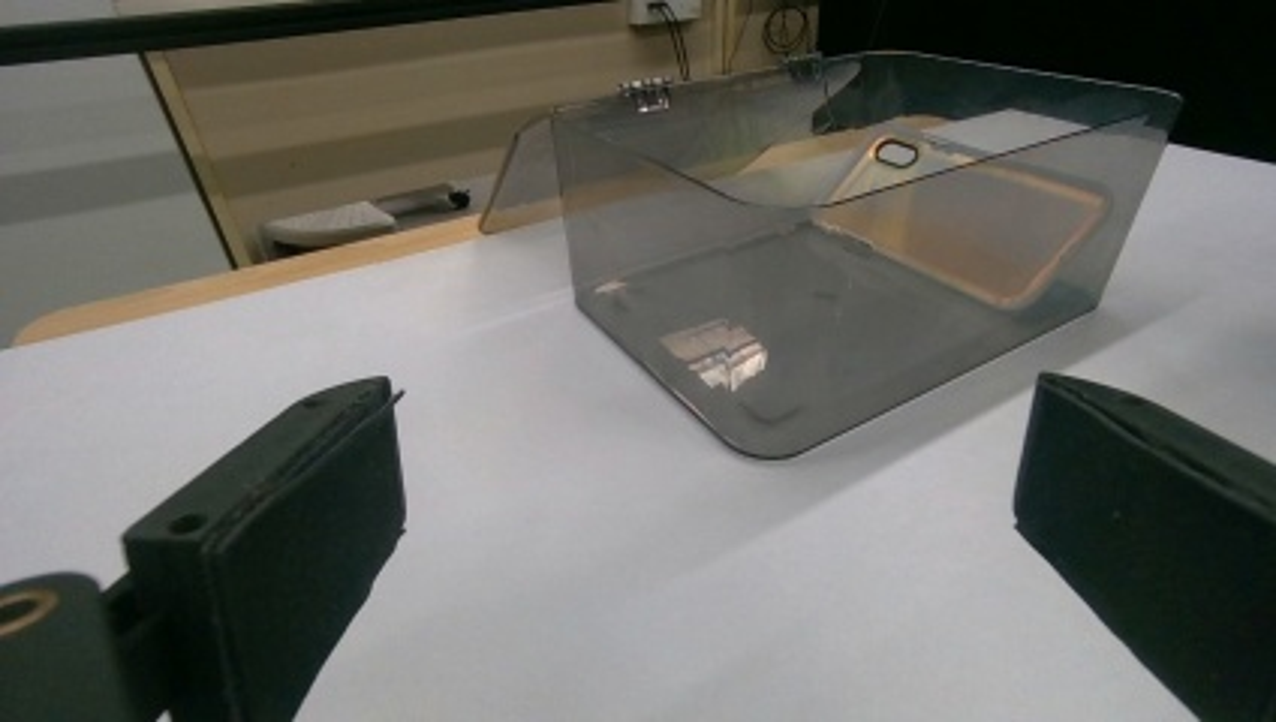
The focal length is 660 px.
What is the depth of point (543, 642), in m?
0.184
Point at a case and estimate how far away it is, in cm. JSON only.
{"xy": [847, 218], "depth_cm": 19.2}
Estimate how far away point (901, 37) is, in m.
1.294
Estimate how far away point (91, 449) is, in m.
0.262
